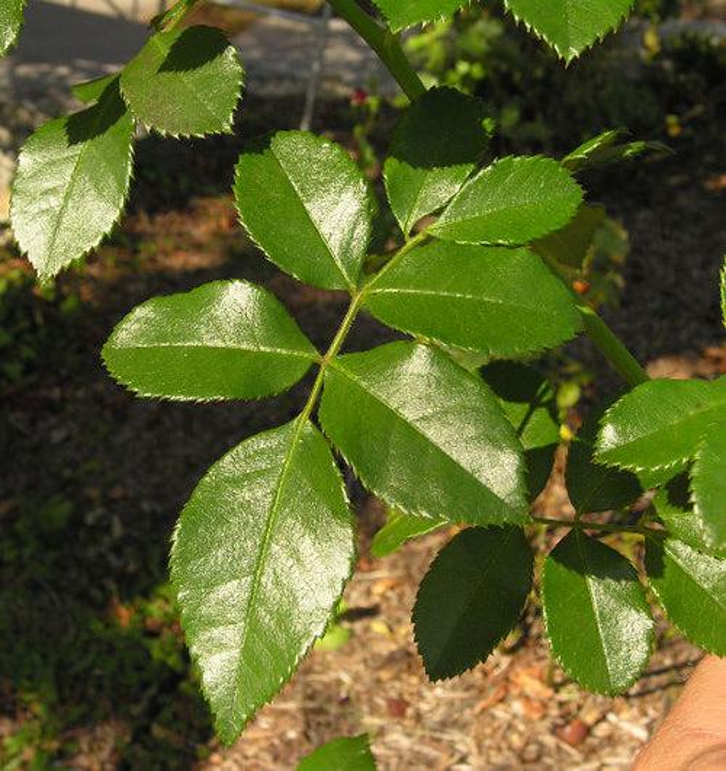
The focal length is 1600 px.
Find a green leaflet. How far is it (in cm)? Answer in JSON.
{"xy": [262, 566], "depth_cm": 24.3}
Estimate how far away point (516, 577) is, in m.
0.297
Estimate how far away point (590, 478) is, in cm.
30.6
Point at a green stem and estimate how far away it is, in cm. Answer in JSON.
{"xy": [349, 324], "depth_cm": 27.3}
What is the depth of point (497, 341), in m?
0.257
